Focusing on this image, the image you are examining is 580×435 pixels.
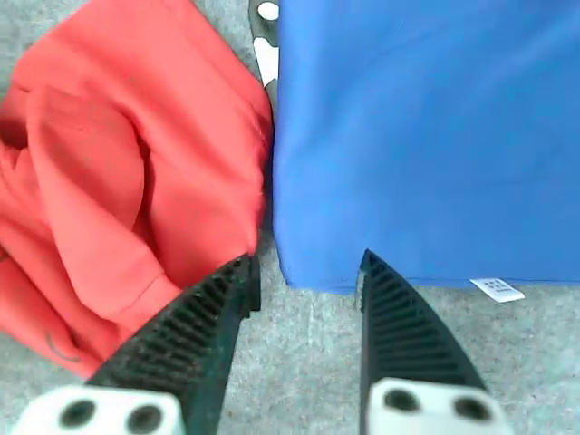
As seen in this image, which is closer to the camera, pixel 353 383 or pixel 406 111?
pixel 406 111

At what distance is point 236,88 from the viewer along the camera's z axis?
0.677ft

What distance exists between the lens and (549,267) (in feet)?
0.640

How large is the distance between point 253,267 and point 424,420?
0.225ft

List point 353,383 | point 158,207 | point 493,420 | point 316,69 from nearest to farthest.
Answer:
point 493,420
point 316,69
point 158,207
point 353,383

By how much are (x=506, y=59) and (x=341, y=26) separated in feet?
0.251

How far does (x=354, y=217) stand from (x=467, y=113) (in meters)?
0.070

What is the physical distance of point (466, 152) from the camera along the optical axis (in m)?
0.191

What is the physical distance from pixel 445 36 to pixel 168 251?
17.0 cm

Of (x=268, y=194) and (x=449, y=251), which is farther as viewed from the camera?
(x=268, y=194)

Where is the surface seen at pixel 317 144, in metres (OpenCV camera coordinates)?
(0.015, -0.031, 0.188)

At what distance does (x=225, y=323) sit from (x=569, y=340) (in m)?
0.248

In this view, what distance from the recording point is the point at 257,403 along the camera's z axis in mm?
250

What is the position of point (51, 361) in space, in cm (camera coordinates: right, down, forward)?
(-13.7, 8.8, 24.3)

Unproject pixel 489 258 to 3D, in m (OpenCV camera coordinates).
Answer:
(0.097, 0.022, 0.195)

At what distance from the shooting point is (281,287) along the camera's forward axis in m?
0.239

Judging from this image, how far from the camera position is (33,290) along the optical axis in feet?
0.715

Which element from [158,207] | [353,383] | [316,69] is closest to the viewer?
[316,69]

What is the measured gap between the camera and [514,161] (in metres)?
0.192

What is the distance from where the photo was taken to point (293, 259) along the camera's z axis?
19.5 centimetres

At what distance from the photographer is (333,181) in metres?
0.190

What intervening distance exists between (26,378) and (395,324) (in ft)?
0.791
